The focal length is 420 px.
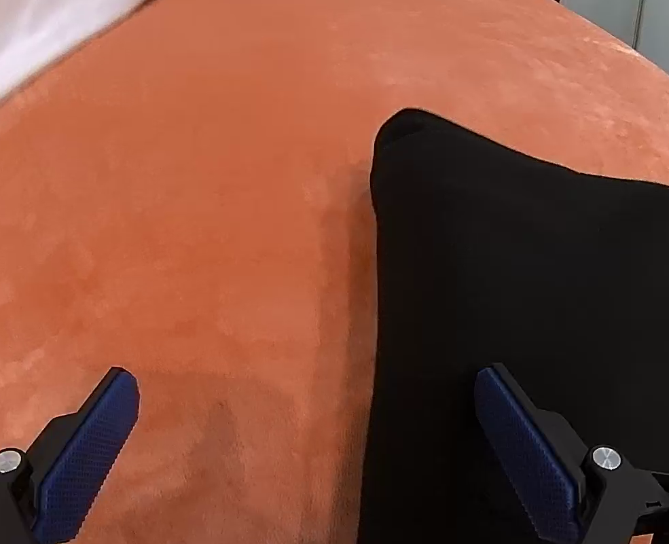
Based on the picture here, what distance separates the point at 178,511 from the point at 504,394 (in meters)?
0.12

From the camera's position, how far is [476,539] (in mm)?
107

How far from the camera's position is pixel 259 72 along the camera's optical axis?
0.40 meters

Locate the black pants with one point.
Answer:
[563, 314]

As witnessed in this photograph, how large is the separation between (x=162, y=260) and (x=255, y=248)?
0.05 meters

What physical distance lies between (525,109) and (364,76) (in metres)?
0.17

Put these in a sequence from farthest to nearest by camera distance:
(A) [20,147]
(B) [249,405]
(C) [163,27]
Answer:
(C) [163,27], (A) [20,147], (B) [249,405]

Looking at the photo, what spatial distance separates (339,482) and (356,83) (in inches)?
13.91

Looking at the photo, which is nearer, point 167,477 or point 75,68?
point 167,477

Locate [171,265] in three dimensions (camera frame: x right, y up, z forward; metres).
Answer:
(-0.086, 0.003, 0.213)

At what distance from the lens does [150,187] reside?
0.26m

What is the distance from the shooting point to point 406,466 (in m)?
0.12

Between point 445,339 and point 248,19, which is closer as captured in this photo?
point 445,339

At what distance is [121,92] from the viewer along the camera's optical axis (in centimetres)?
37.3

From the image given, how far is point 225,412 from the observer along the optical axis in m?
0.16

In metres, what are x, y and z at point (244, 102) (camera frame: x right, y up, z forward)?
(-0.078, 0.149, 0.346)

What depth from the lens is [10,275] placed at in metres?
0.20

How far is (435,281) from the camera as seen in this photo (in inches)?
6.17
